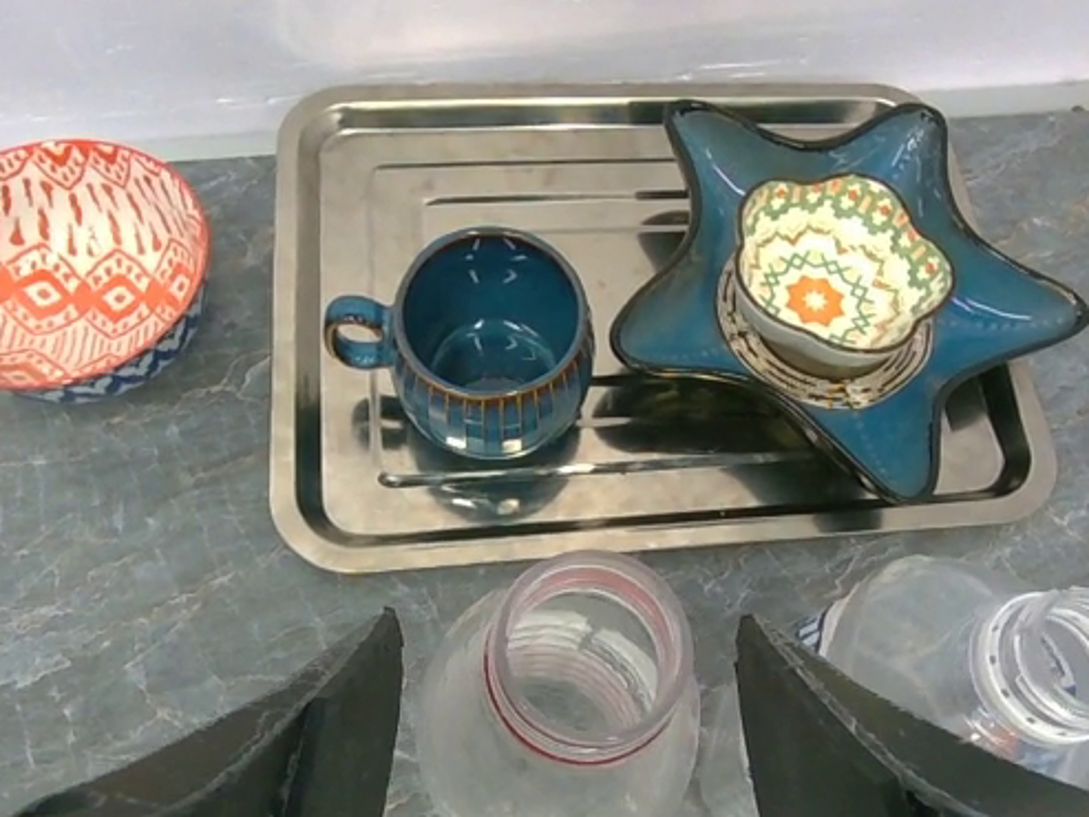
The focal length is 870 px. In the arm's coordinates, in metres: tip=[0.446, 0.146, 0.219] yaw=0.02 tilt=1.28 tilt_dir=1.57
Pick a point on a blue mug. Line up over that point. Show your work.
Blue mug: at (484, 345)
Going straight down, the gripper lands at: (539, 783)
Error right in the image ≈ -0.027 m
Error up in the image ≈ 0.187 m
Image right, in the arm's axes = (cos(yaw), sin(yaw)) = (cos(0.02), sin(0.02)) = (1.000, 0.020)
Image up, in the arm's axes = (-sin(yaw), cos(yaw)) = (-0.020, 1.000)
Move = error right × image right + error up × image up = -0.027 × (1.000, 0.020) + 0.187 × (-0.020, 1.000) = (-0.031, 0.186) m
Goal = tip + move = (0.446, 0.146) + (-0.031, 0.186) = (0.415, 0.332) m
Length of the move = √((-0.031)² + 0.186²) = 0.189 m
Lined up before moving (within 0.02 m)? 0.189 ≥ 0.02, so no
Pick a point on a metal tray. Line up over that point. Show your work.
Metal tray: at (670, 462)
Going straight down, the gripper lands at: (539, 783)
Error right in the image ≈ 0.056 m
Error up in the image ≈ 0.137 m
Image right, in the arm's axes = (cos(yaw), sin(yaw)) = (cos(0.02), sin(0.02)) = (1.000, 0.020)
Image up, in the arm's axes = (-sin(yaw), cos(yaw)) = (-0.020, 1.000)
Move = error right × image right + error up × image up = 0.056 × (1.000, 0.020) + 0.137 × (-0.020, 1.000) = (0.053, 0.138) m
Goal = tip + move = (0.446, 0.146) + (0.053, 0.138) = (0.499, 0.284) m
Length of the move = √(0.053² + 0.138²) = 0.148 m
Lined up before moving (within 0.02 m)? 0.148 ≥ 0.02, so no
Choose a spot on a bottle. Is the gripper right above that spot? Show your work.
Bottle: at (1019, 670)
Going straight down, the gripper lands at: (539, 783)
Error right in the image ≈ 0.091 m
Error up in the image ≈ -0.001 m
Image right, in the arm's axes = (cos(yaw), sin(yaw)) = (cos(0.02), sin(0.02)) = (1.000, 0.020)
Image up, in the arm's axes = (-sin(yaw), cos(yaw)) = (-0.020, 1.000)
Move = error right × image right + error up × image up = 0.091 × (1.000, 0.020) + (-0.001) × (-0.020, 1.000) = (0.091, 0.001) m
Goal = tip + move = (0.446, 0.146) + (0.091, 0.001) = (0.537, 0.147) m
Length of the move = √(0.091² + 0.001²) = 0.091 m
Lined up (within 0.02 m)? 0.091 ≥ 0.02, so no
